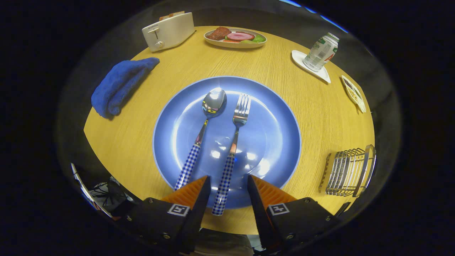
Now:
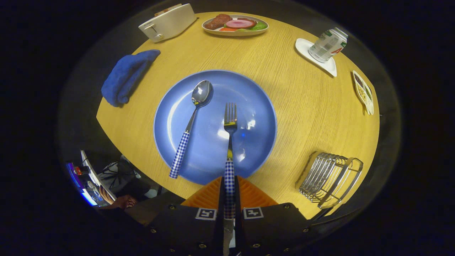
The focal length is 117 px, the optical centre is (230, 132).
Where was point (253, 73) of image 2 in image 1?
[262, 83]
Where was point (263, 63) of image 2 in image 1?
[268, 74]
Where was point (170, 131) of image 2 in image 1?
[174, 146]
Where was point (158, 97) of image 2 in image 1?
[157, 108]
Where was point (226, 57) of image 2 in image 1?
[233, 67]
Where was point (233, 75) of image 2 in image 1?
[246, 83]
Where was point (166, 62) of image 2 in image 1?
[167, 71]
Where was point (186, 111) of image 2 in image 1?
[193, 122]
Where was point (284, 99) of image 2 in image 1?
[295, 107]
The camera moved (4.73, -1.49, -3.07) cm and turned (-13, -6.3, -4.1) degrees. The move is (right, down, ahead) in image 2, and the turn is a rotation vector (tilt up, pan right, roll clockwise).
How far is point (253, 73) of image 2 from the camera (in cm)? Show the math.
Match in image 1: (262, 83)
Lens distortion: too large to triangulate
Depth ≈ 19.5 cm
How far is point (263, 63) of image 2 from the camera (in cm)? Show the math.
Match in image 1: (268, 74)
Lens distortion: too large to triangulate
Depth ≈ 19.5 cm
